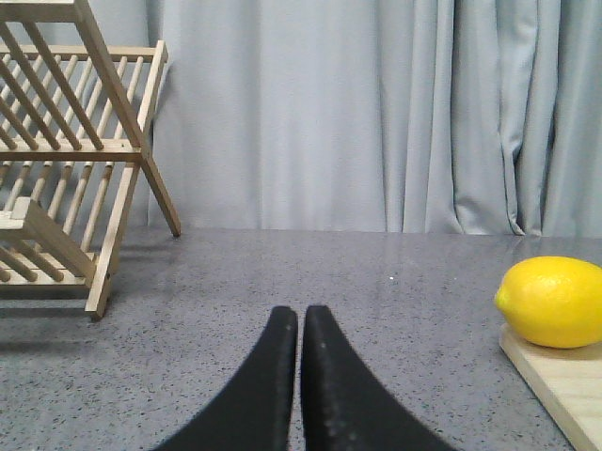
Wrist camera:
Q1. Estimate the distance between the camera and the wooden dish rack at pixel <70, 160>.
A1. 497 millimeters.

Q2. Point <356, 80> and the lemon at pixel <553, 303>: which one is nearer to the camera?
A2. The lemon at pixel <553, 303>.

Q3. closest to cam between point <182, 346> and point <256, 169>?
A3. Point <182, 346>.

Q4. Which is further off, point <585, 230> or point <87, 301>?
A4. Point <585, 230>.

